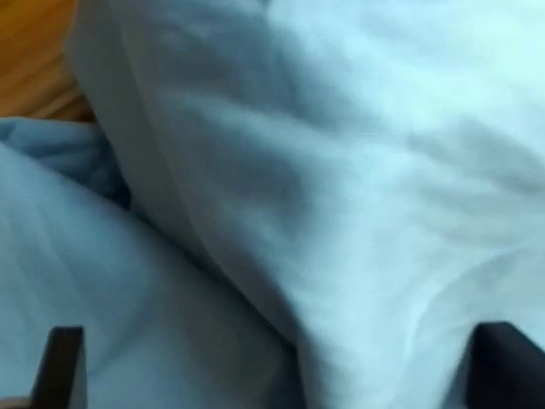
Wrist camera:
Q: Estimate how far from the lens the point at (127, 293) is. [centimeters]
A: 21.0 centimeters
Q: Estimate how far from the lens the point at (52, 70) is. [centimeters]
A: 27.3 centimeters
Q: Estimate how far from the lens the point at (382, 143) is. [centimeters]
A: 13.7 centimeters
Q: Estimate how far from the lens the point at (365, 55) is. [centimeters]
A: 13.6 centimeters
